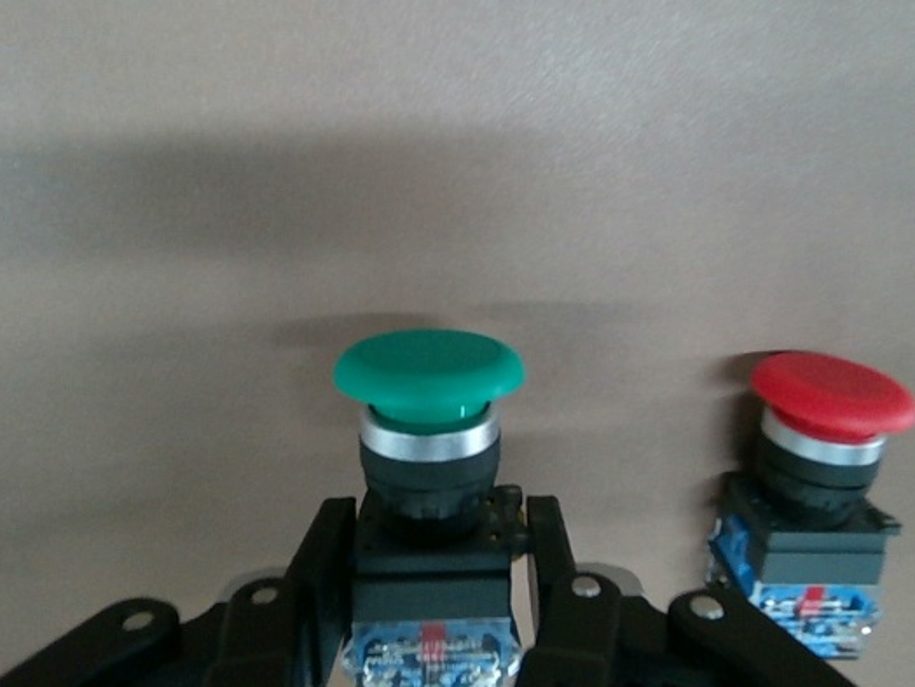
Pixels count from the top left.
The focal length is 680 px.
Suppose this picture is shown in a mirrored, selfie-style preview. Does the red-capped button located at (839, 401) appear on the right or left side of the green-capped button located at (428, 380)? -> left
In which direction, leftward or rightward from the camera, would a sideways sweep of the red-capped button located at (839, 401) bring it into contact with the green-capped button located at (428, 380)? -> leftward
